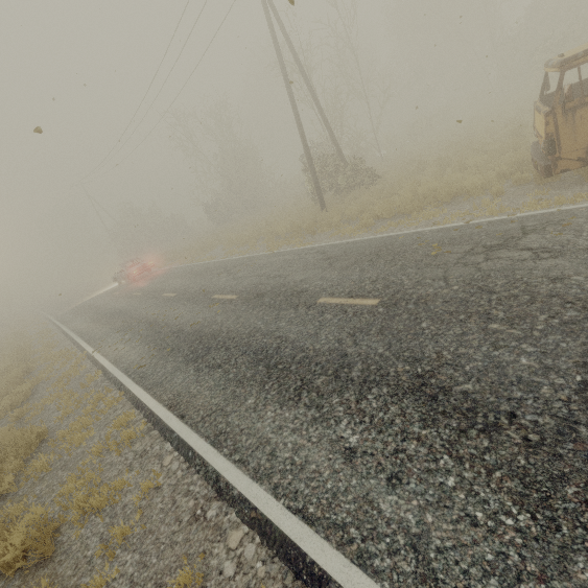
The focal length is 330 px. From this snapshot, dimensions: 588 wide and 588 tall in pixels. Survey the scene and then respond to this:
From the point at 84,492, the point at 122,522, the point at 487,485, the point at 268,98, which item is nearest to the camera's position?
the point at 487,485

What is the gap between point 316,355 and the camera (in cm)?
538

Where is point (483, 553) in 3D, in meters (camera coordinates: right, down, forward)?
(1.32, 1.82, 2.43)

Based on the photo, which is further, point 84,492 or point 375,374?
point 84,492

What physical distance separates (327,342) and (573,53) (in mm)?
7692

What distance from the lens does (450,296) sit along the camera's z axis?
5.29 m

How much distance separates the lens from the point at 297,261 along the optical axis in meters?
10.7

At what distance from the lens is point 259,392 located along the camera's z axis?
5209mm

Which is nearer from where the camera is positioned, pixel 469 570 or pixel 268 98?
pixel 469 570

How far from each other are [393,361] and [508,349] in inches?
50.7

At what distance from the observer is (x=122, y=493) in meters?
4.77

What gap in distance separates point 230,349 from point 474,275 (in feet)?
15.5

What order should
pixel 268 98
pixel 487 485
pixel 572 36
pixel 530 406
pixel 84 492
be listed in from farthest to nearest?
1. pixel 268 98
2. pixel 572 36
3. pixel 84 492
4. pixel 530 406
5. pixel 487 485

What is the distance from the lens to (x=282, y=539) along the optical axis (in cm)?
315

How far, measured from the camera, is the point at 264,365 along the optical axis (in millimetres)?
5829

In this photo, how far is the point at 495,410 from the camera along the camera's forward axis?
10.8 ft

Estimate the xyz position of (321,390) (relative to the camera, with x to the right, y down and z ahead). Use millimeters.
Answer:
(361, 1320, 4634)

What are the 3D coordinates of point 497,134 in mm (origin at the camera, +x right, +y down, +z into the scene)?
(8995, -7101, 15174)

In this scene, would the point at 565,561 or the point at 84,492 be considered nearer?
the point at 565,561

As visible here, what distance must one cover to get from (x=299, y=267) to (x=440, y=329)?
5720mm

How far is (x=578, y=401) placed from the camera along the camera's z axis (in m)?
3.05
